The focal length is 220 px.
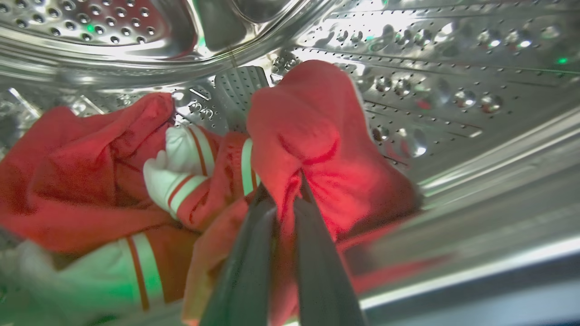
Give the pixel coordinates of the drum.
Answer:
(453,67)

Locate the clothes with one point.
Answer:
(316, 136)

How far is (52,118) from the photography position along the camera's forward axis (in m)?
0.17
